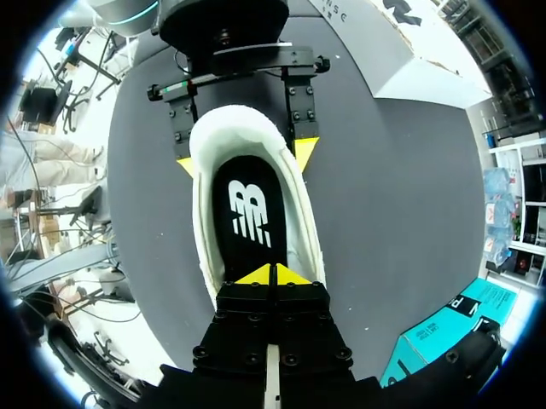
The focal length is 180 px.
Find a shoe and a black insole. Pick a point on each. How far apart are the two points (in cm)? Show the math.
Shoe: pixel (252, 212), depth: about 14.6 cm
Black insole: pixel (247, 193), depth: about 14.5 cm
Gap across the image: about 1.6 cm
Depth gap = 14.6 - 14.5 = 0.1 cm
Total distance = sqrt(gap across the image^2 + depth gap^2) = sqrt(1.6^2 + 0.1^2) = 1.6 cm
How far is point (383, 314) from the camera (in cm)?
18.6
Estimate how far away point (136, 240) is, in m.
0.193
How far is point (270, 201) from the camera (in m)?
0.146
